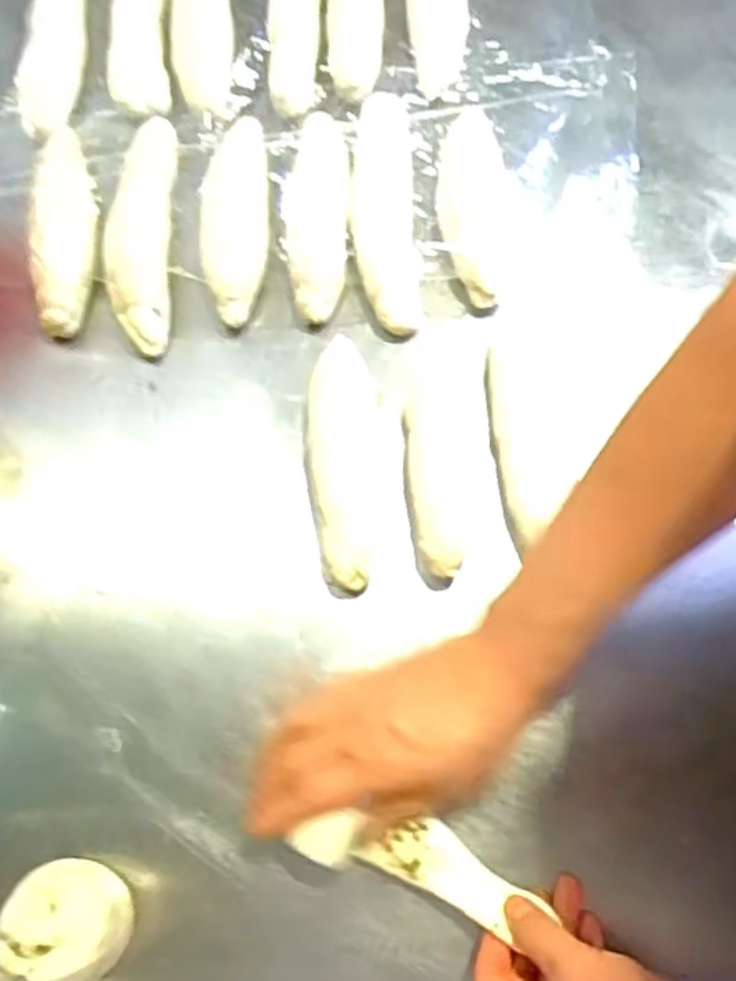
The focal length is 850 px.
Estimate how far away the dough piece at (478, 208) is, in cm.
54.2
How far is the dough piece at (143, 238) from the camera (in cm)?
55.1
